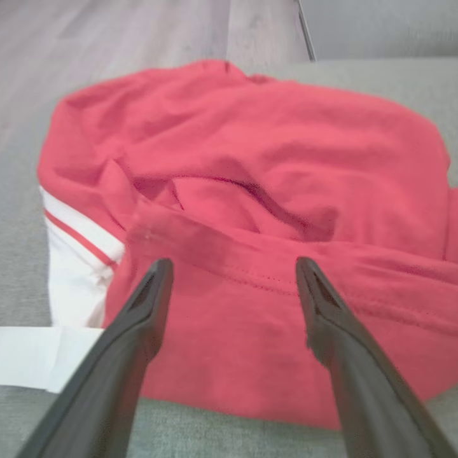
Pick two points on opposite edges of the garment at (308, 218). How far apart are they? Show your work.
True size ≈ 15.8 cm
Edge pixels: (266, 419), (335, 90)
Apparent size = √((335 − 266)² + (419 − 90)²) = 336 px
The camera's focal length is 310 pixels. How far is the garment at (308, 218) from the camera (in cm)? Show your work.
Distance = focal length × true size ÷ apparent size = 310 × 15.8 ÷ 336 = 14.6 cm
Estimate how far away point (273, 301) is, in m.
0.127
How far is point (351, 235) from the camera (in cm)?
12.8
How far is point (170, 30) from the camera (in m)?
1.247
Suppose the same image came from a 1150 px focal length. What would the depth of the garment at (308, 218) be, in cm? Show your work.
Distance = focal length × true size ÷ apparent size = 1150 × 15.8 ÷ 336 = 54.1 cm
